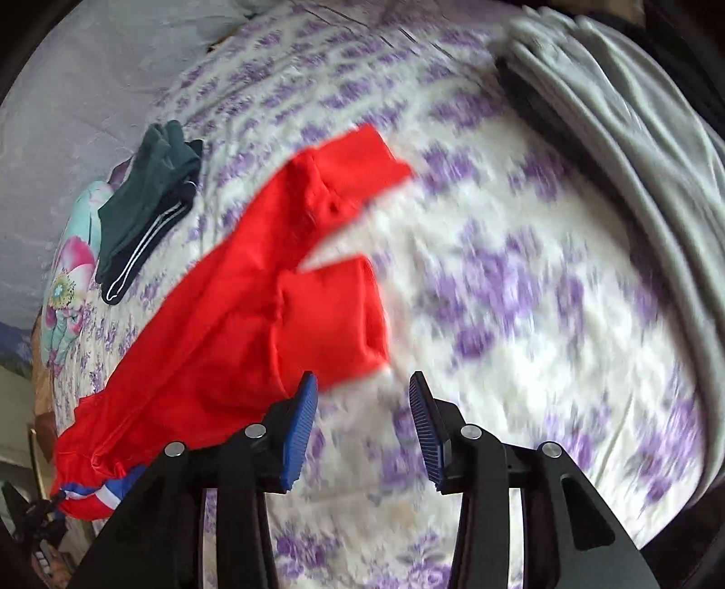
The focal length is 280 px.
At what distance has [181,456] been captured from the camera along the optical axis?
6.1cm

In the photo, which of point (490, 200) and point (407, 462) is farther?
point (490, 200)

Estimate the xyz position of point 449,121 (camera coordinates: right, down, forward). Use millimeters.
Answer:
(69, -152, 181)

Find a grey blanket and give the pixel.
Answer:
[611,135]

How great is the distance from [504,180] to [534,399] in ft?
0.432

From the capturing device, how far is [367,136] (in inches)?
7.15

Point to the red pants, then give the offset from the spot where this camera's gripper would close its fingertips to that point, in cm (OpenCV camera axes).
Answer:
(254,295), offset (-7.2, -4.5, 4.3)

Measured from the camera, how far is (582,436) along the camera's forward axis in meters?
0.092

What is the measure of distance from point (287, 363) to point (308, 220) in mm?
91

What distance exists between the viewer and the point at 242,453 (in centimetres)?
6.5

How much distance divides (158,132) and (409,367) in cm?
41.6

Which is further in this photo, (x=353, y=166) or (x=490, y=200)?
(x=353, y=166)

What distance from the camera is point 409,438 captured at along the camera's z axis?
125 mm

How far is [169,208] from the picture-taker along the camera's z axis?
28.6cm

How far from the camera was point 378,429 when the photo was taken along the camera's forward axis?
0.133 meters

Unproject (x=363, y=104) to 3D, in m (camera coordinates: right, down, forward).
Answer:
(-0.001, -0.210, 0.232)

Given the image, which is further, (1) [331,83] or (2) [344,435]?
(1) [331,83]

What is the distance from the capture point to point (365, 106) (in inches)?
9.03

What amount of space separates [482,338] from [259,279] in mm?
140
